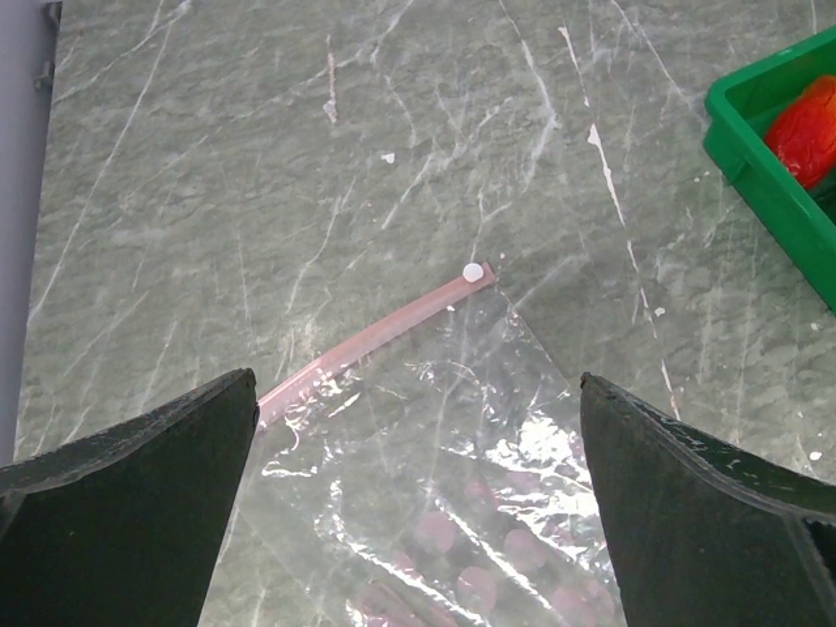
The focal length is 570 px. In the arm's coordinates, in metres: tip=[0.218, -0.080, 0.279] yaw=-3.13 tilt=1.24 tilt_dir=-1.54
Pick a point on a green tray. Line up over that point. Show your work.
Green tray: at (834, 248)
Where the gripper would land: (450, 474)
Error right in the picture ≈ 0.255 m
Error up in the picture ≈ 0.138 m
Picture right, in the arm's axes = (cos(yaw), sin(yaw)) = (cos(-3.13), sin(-3.13)) = (-1.000, -0.012)
Picture up, in the arm's axes = (-sin(yaw), cos(yaw)) = (0.012, -1.000)
Move = error right · picture right + error up · picture up = 0.255 · (-1.000, -0.012) + 0.138 · (0.012, -1.000) = (-0.253, -0.141) m
Target = tip + move = (0.218, -0.080) + (-0.253, -0.141) = (-0.035, -0.221) m
Length of the move = √((-0.253)² + (-0.141)²) = 0.290 m
Lined up already (within 0.02 m)? 0.290 ≥ 0.02, so no
